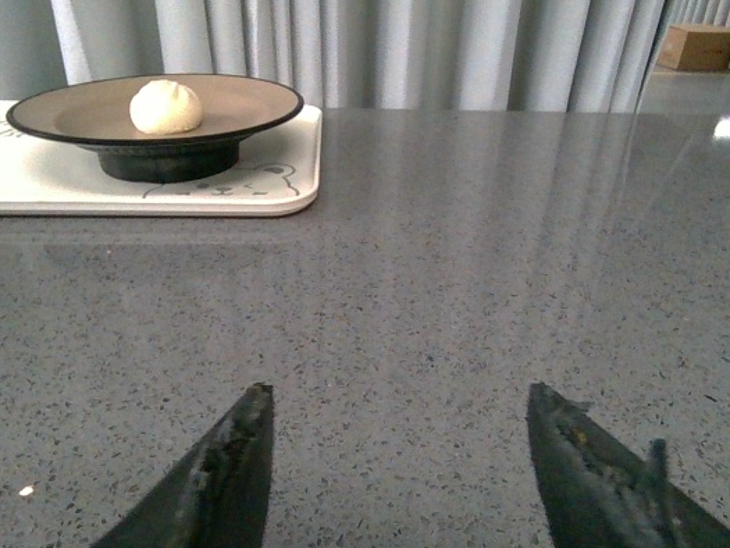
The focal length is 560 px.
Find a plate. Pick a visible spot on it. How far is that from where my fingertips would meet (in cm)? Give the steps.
Where the fingertips would meet: pixel (388, 399), depth ≈ 10.0 cm
Plate: pixel (86, 114), depth ≈ 46.2 cm
Forward = object depth - fingertip depth = 46.2 - 10.0 = 36.2 cm
Right of the fingertips ≈ -22.5 cm
Down from the fingertips ≈ -15.7 cm
Distance = sqrt(forward^2 + right^2 + down^2) = sqrt(36.2^2 + (-22.5)^2 + (-15.7)^2) = 45.4 cm
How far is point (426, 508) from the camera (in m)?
0.18
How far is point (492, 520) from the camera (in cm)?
18.0
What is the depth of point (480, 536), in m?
0.18
